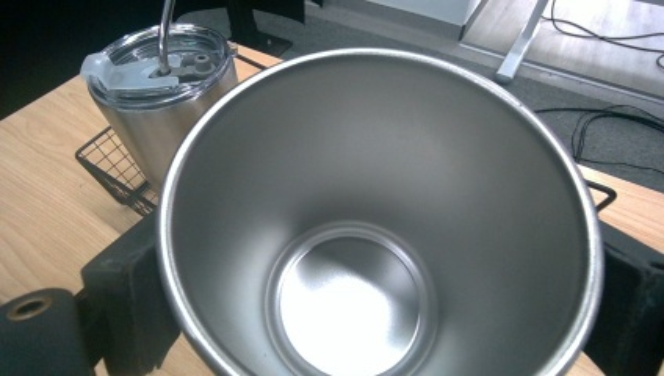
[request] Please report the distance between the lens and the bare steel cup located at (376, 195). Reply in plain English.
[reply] The camera sees the bare steel cup located at (376, 195) at a depth of 10.4 cm.
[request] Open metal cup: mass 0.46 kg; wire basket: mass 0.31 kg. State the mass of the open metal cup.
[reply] The open metal cup has a mass of 0.46 kg.
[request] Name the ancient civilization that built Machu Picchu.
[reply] Machu Picchu was built by the Inca civilization.
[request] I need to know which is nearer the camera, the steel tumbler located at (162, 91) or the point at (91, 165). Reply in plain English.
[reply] From the camera's viewpoint, the closer of the steel tumbler located at (162, 91) and the point at (91, 165) is the steel tumbler located at (162, 91).
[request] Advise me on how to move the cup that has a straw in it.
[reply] Grip it around the body and keep it upright so that nothing spills and the straw stays in place.
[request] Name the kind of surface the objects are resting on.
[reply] A light wooden tabletop.
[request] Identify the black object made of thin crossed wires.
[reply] It is a wire basket.
